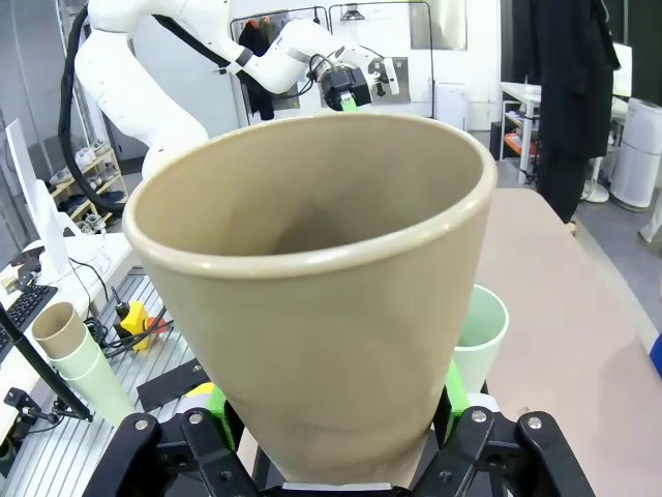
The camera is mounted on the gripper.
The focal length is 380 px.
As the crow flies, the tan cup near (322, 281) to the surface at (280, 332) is 0.5 in.
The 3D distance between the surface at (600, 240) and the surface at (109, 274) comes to 103.6 in.
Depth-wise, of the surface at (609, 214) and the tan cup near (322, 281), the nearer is the tan cup near (322, 281).
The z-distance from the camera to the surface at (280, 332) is 2.5 in.
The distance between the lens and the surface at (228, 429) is 4.1 in.
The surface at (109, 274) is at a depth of 33.9 in.
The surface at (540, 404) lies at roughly 15.3 in from the camera.
